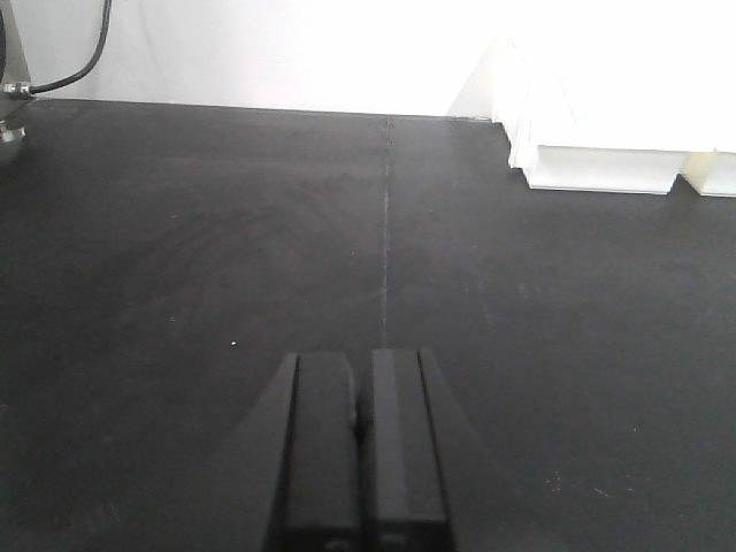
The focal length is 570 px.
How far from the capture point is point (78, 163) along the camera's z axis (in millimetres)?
569

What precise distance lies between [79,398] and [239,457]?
268 millimetres

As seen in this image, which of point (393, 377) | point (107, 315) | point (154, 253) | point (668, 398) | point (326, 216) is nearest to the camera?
point (393, 377)

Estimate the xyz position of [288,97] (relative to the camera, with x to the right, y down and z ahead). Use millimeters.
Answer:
(-88, -197, 736)

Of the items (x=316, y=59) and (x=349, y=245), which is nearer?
(x=349, y=245)

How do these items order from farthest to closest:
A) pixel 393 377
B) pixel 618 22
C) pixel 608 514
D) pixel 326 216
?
pixel 618 22 > pixel 326 216 > pixel 608 514 > pixel 393 377

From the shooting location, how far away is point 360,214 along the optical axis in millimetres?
498

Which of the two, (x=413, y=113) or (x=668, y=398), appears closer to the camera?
(x=668, y=398)

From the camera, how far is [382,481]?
0.255ft

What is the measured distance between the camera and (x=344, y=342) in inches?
13.97

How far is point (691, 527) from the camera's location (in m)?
0.256

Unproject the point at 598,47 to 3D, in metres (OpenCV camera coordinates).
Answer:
(0.285, -0.237, 0.673)

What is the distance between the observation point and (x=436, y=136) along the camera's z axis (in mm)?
662

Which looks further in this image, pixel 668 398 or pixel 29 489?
pixel 668 398

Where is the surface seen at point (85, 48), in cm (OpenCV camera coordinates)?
(-33.9, -25.2, 71.7)

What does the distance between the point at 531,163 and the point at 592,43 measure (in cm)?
23.4

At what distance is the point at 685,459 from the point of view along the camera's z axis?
288 mm

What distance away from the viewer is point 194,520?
0.067 metres

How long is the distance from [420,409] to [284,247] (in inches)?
14.25

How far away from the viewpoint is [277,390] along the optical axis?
9.9 centimetres

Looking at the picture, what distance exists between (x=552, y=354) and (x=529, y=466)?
0.088 metres

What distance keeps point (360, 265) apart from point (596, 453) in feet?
0.674

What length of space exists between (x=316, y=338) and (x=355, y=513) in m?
0.285
